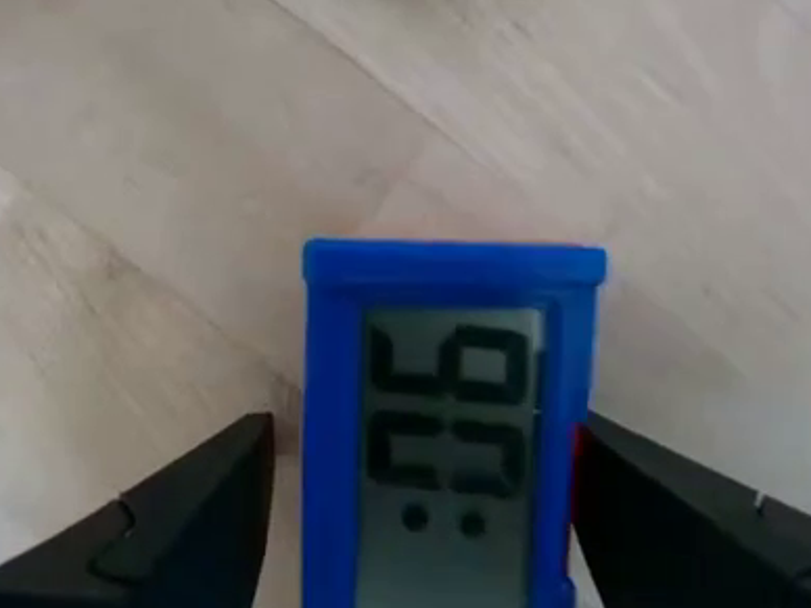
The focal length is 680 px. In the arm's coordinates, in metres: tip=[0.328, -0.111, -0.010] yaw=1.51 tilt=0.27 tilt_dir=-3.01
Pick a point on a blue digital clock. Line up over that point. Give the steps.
Blue digital clock: pixel (454, 466)
Where the gripper would land: (428, 441)
Gap right in the image ~ 0.003 m
Gap up in the image ~ 0.001 m
Image right, in the arm's axes = (cos(yaw), sin(yaw)) = (cos(1.51), sin(1.51)) = (0.061, 0.998)
Image up, in the arm's axes = (-sin(yaw), cos(yaw)) = (-0.998, 0.061)
Move = gap right * image right + gap up * image up = 0.003 * (0.061, 0.998) + 0.001 * (-0.998, 0.061) = (-0.001, 0.003) m
Target = tip + move = (0.328, -0.111) + (-0.001, 0.003) = (0.327, -0.108) m
Length of the move = sqrt((-0.001)**2 + 0.003**2) = 0.003 m
Lined up already (within 0.02 m)? 0.003 < 0.02, so yes
